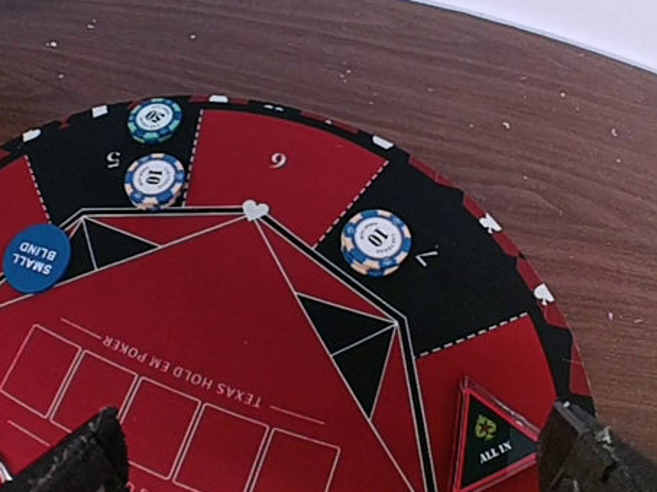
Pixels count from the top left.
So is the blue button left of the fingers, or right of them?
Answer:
Left.
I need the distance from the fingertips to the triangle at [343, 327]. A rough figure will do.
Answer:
17 cm.
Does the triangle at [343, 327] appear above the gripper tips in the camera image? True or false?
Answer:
True.
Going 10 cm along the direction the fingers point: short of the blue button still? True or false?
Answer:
True.
